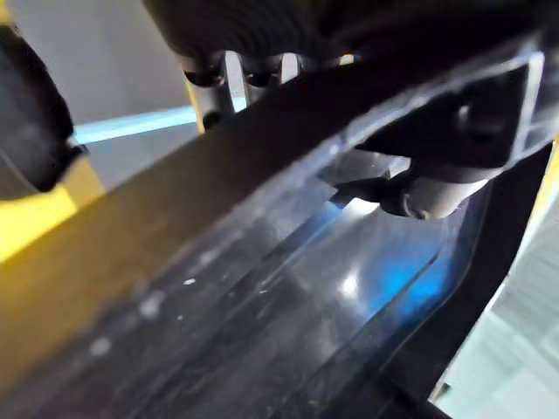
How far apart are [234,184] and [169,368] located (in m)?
0.120

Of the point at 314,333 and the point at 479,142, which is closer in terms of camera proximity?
the point at 479,142

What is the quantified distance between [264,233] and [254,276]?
0.024 metres

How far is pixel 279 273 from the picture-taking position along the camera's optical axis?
0.127 metres

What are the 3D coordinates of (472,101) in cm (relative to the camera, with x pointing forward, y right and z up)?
(5.3, 3.6, 2.4)

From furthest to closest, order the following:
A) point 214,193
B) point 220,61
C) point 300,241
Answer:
1. point 300,241
2. point 220,61
3. point 214,193

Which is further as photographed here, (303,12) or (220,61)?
(220,61)

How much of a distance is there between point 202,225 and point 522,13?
0.055m

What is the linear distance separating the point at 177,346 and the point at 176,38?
0.121 meters

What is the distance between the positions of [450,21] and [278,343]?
0.155 m

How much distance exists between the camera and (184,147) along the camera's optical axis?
60 mm

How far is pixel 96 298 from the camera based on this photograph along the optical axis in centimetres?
4.1

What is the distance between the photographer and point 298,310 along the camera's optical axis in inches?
5.82

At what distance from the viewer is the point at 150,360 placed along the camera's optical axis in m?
0.121

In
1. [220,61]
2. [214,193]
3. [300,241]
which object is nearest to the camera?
[214,193]

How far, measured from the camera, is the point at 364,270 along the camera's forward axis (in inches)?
6.74

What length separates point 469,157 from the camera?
0.198 feet

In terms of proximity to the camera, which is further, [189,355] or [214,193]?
[189,355]

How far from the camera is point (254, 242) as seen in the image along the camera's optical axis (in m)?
0.110

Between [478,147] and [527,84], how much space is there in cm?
1.5

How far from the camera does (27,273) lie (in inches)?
1.92

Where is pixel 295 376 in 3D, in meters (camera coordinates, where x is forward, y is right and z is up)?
(0.172, 0.006, -0.095)

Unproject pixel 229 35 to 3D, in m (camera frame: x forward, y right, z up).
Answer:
(0.064, -0.013, 0.044)
